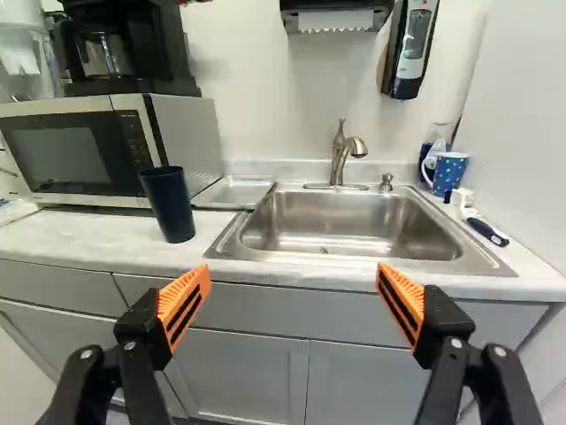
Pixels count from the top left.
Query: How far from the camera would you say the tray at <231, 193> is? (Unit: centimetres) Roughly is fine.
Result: Around 74 cm.
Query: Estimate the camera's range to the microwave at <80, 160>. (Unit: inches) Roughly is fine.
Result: Around 22 in.
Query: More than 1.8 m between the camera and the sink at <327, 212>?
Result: No.
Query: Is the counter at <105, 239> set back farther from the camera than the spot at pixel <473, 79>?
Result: No.
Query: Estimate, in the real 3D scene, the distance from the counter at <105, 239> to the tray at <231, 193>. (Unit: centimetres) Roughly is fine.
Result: Around 36 cm.
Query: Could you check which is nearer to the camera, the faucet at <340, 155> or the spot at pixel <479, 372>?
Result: The spot at pixel <479, 372>.
